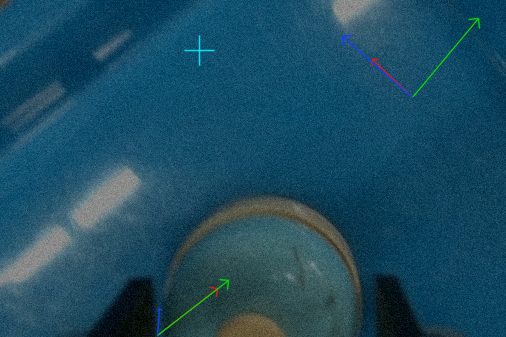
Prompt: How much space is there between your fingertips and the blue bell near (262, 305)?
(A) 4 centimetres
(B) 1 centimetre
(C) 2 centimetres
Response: (A)

